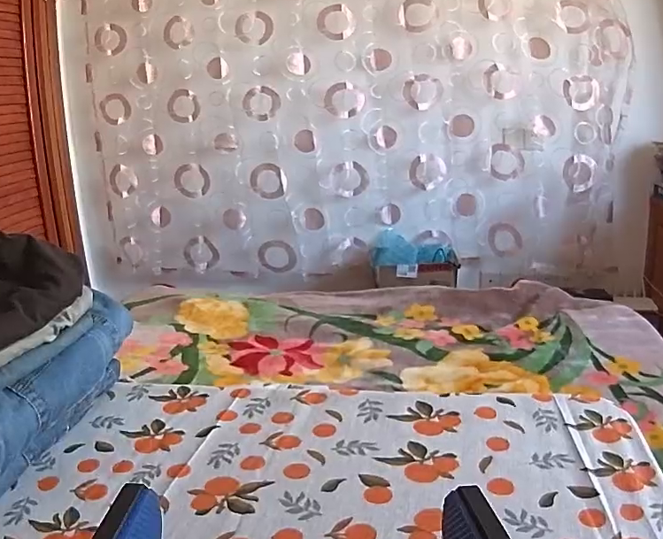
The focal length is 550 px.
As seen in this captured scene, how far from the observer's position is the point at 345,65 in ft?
6.542

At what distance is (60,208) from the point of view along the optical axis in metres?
1.302

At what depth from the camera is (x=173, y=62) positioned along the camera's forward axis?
2027mm

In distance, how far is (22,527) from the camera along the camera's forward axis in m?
0.335

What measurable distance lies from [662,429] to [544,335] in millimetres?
405

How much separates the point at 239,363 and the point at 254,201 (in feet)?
3.660

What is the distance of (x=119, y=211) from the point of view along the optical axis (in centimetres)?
221.2

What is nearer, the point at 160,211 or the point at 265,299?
the point at 265,299

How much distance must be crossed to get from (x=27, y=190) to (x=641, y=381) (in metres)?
1.441

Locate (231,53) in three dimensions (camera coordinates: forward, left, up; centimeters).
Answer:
(200.7, 37.2, 85.1)

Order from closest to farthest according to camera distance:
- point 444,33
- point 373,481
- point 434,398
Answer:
point 373,481 < point 434,398 < point 444,33

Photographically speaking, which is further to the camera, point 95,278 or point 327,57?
point 95,278

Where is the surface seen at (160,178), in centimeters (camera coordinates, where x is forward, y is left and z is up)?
(216.6, 68.9, 38.8)

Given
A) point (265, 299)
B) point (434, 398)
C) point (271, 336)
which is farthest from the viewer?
point (265, 299)

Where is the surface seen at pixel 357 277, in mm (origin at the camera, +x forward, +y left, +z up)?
(2210, -103, -31)

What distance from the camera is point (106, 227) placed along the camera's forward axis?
2238mm

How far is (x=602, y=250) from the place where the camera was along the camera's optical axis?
2058 millimetres

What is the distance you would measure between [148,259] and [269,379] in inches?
54.26

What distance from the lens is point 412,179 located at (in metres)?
2.098

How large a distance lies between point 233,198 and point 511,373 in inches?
56.21

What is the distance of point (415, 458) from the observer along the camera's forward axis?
17.42 inches

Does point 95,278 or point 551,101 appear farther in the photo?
point 95,278

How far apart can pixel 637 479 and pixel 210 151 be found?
1991mm
